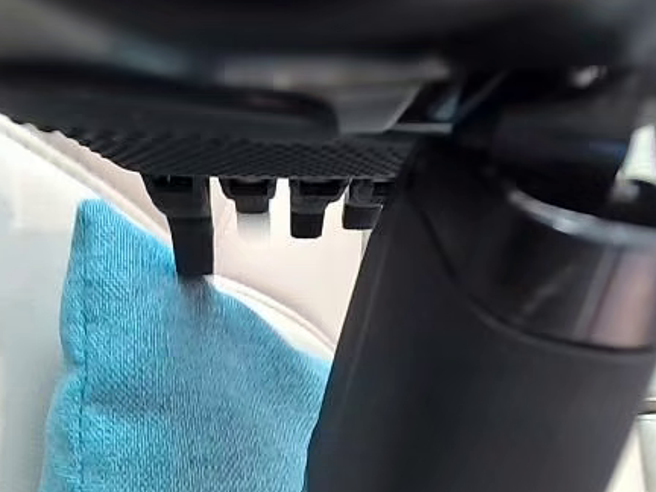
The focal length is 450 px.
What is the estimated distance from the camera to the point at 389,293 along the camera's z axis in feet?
0.200

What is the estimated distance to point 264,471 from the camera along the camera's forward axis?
0.147 metres

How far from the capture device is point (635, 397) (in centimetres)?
5.1

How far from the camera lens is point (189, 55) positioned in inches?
1.92

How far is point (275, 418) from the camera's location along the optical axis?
16.1 cm

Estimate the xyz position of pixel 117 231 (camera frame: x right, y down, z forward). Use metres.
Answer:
(-0.068, -0.005, 0.142)

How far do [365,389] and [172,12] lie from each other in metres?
0.052

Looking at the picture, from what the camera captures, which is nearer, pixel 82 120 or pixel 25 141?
pixel 82 120

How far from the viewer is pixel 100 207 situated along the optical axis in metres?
0.142

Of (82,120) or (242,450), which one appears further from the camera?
(242,450)

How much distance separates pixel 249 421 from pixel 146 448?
0.121 feet

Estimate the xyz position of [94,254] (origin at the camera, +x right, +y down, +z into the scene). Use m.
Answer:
(-0.073, 0.003, 0.136)

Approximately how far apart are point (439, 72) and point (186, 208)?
95 millimetres

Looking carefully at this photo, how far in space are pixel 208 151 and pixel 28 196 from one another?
0.146m

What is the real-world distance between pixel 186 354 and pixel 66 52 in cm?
11.7

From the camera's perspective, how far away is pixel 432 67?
0.051 meters

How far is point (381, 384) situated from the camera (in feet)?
0.201

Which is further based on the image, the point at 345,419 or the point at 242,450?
the point at 242,450

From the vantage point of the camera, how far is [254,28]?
47 millimetres

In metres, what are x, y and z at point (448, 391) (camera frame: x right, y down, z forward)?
(0.014, 0.017, 0.053)

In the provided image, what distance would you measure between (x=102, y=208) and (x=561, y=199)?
13.3cm
